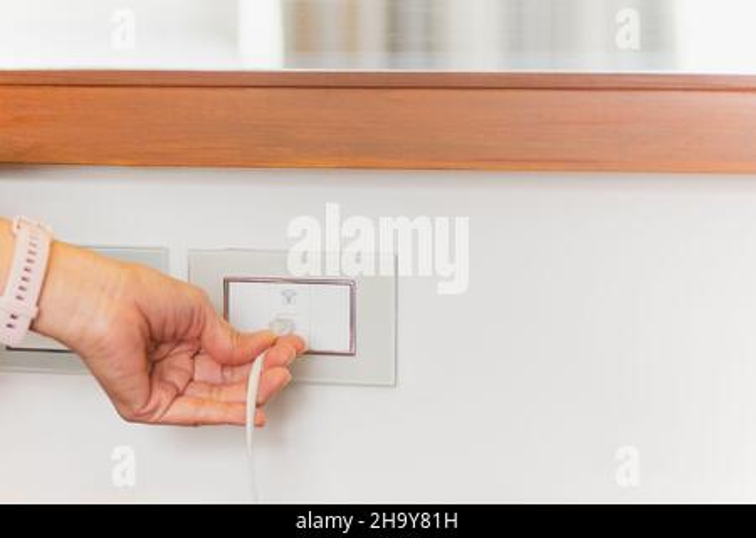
**Question:** The length of the white wall plate seen at (316, 315) is what?
**Answer:** 5.1 in

**Question:** Calculate the distance from the white wall plate seen at (316, 315) to the white cable seen at (252, 402).
**Answer:** 2.7 in

**Question:** For this image, determine the depth of the white cable seen at (252, 402).
**Answer:** 31.6 in

**Question:** What's the camera's distance to the white wall plate seen at (316, 315)?
**Answer:** 33.2 in

